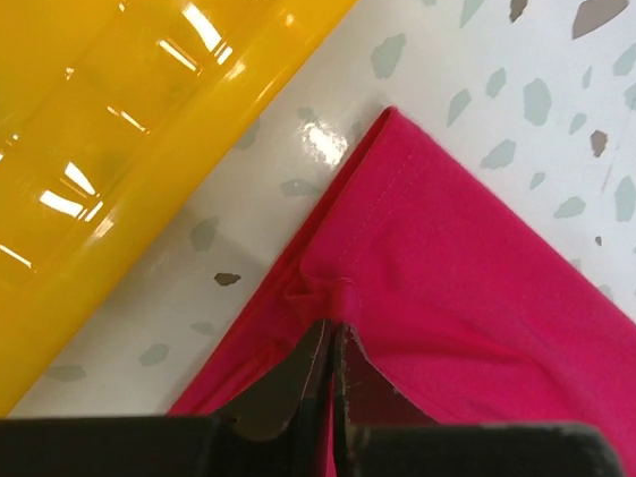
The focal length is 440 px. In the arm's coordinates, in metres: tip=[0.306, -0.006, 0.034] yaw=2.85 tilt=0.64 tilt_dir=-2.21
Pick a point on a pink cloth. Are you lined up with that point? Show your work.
Pink cloth: at (475, 317)
Spot straight below the gripper: (322, 311)
Offset right in the picture ~ 0.067 m
Offset up in the picture ~ -0.010 m
Picture right, in the arm's axes = (cos(yaw), sin(yaw)) = (cos(2.85), sin(2.85)) = (-0.958, 0.287)
Picture up, in the arm's axes = (-sin(yaw), cos(yaw)) = (-0.287, -0.958)
Move = offset right * picture right + offset up * picture up = 0.067 * (-0.958, 0.287) + (-0.010) * (-0.287, -0.958) = (-0.061, 0.029) m
New position = tip + move = (0.306, -0.006) + (-0.061, 0.029) = (0.245, 0.023) m
Distance to move = sqrt((-0.061)**2 + 0.029**2) = 0.068 m
Lined up (within 0.02 m)? 0.068 >= 0.02, so no
